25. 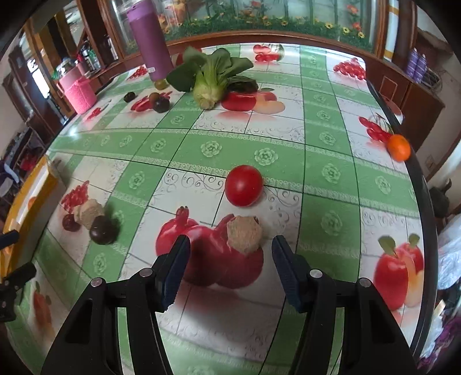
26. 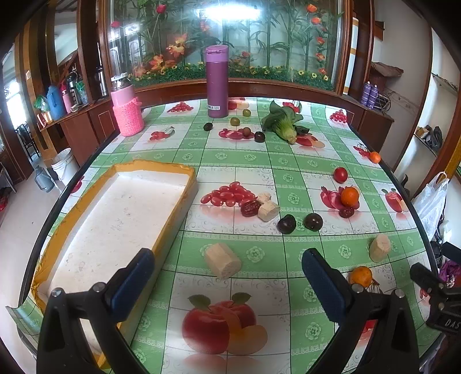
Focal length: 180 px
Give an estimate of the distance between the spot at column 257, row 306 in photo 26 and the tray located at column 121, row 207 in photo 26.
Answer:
0.252 m
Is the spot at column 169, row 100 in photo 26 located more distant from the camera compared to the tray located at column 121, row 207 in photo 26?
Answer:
Yes
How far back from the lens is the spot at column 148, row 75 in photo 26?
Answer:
0.976 m
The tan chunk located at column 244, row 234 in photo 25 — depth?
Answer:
0.114 m
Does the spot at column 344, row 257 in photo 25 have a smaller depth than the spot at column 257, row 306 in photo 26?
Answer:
Yes
